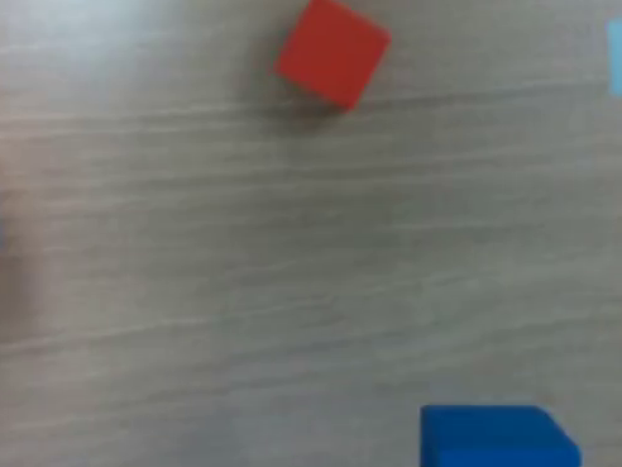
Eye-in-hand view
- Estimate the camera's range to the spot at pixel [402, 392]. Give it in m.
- 0.272m or so.
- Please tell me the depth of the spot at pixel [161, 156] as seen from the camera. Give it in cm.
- Looks like 25.6cm.
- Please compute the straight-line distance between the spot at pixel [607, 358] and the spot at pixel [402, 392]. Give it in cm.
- Roughly 7.3cm.
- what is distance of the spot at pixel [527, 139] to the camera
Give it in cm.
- It's 25.4cm away.
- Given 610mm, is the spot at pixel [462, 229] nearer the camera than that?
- Yes
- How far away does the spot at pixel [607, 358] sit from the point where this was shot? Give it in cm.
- 27.0cm from the camera.
